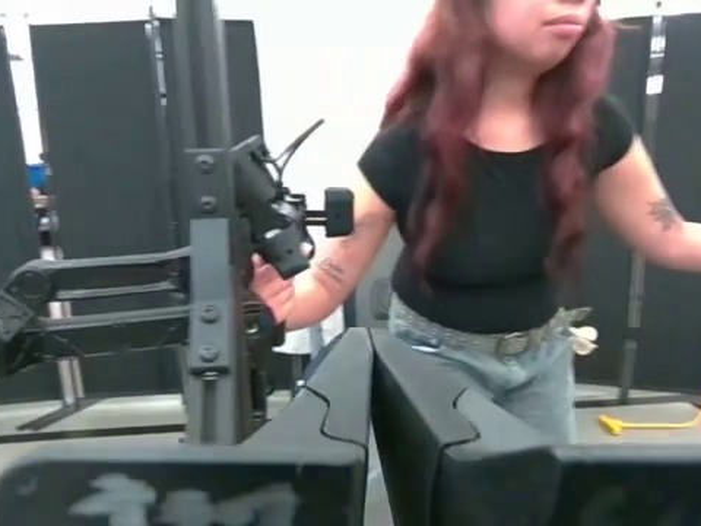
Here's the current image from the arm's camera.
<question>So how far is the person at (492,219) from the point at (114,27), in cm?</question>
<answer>201</answer>
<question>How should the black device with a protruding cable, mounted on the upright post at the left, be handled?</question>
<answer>Grasp it gently by its solid body and avoid pulling on or snagging its cable.</answer>
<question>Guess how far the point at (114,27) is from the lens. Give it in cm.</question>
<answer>198</answer>
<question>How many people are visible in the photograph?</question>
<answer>One person</answer>
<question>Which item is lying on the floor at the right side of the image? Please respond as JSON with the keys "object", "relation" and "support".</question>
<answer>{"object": "yellow long-handled item", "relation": "on", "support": "floor"}</answer>
